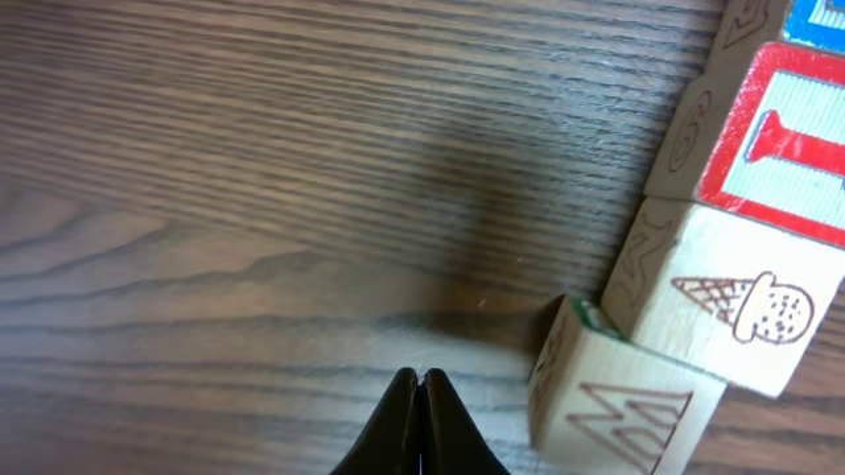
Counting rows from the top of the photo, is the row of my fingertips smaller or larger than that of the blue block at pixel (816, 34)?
larger
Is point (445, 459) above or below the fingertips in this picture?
below
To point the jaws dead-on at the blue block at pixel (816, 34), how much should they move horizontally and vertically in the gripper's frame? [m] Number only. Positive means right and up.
[0.068, 0.072]
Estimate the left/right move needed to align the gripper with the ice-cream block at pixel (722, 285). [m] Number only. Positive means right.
0.058
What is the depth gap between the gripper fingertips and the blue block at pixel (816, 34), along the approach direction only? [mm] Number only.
9
